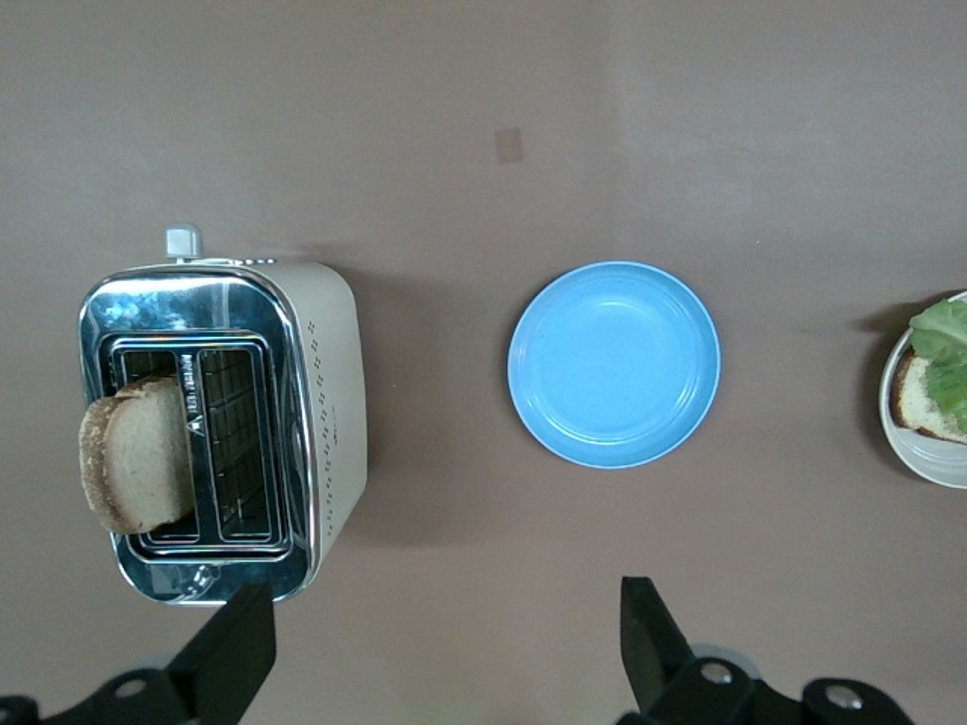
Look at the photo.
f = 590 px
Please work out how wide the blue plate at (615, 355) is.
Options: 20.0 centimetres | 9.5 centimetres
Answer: 20.0 centimetres
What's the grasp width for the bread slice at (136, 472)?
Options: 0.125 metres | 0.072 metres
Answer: 0.072 metres
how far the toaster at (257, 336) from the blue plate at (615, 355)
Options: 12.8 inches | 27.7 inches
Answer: 12.8 inches
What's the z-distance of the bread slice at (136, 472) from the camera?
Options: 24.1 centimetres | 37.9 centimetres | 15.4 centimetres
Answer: 37.9 centimetres
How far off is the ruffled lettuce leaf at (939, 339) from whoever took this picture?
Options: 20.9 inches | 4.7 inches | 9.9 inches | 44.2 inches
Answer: 20.9 inches
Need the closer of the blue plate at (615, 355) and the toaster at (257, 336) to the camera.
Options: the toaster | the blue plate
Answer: the toaster
